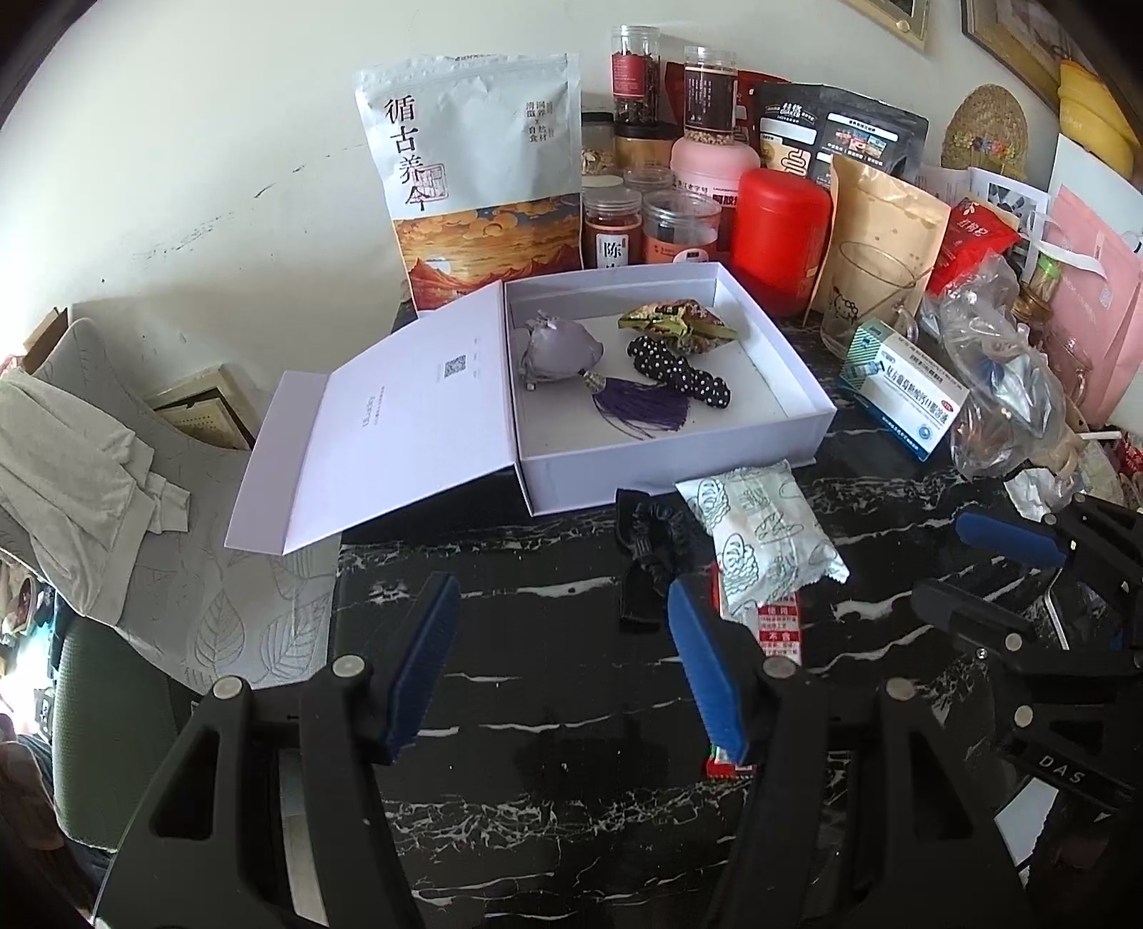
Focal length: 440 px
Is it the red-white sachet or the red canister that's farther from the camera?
The red canister, I'd say.
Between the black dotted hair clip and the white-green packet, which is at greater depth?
Probably the black dotted hair clip.
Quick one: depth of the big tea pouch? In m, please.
About 0.324 meters from the camera.
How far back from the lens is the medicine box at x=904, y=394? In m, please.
The depth is 0.300 meters.
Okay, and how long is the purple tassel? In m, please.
About 0.076 meters, I think.
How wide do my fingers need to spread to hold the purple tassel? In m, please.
0.039 meters wide.
